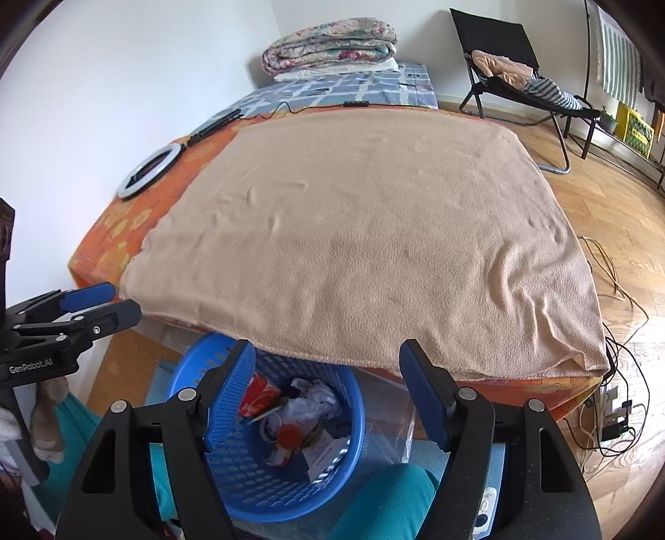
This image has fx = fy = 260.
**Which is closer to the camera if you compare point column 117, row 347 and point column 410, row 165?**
I'd say point column 410, row 165.

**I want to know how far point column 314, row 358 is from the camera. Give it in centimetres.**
About 20.7 cm from the camera.

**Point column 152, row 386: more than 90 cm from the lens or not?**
no

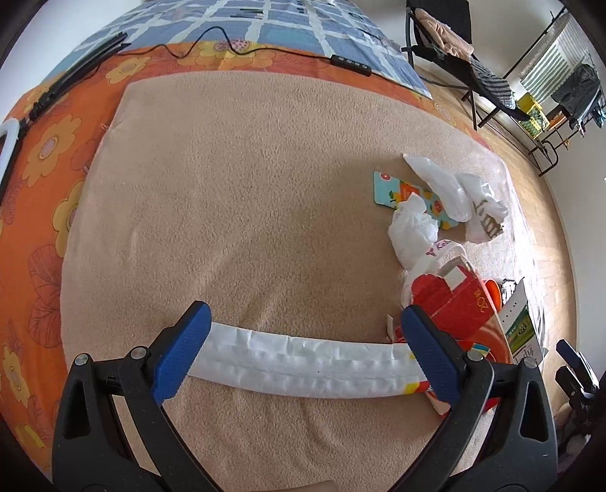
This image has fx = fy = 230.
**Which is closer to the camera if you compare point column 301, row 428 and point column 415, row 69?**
I'd say point column 301, row 428.

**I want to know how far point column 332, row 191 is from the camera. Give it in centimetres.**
About 17.0 cm from the camera.

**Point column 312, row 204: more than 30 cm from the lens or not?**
no

